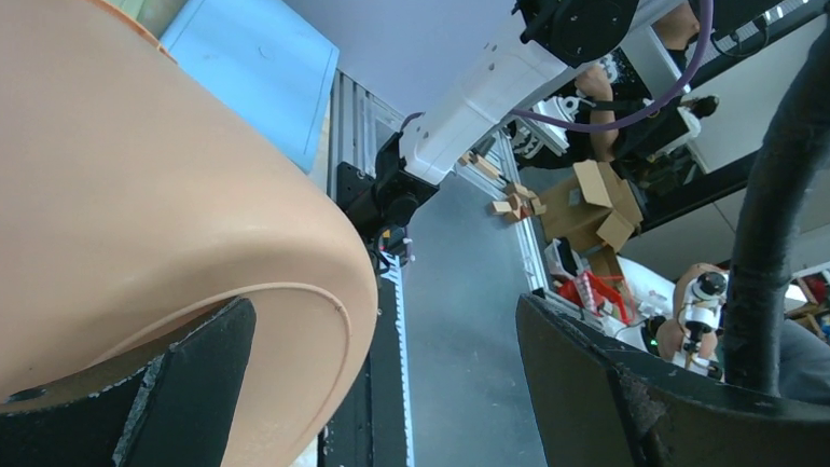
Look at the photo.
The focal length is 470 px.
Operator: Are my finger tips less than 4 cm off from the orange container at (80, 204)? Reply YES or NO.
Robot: NO.
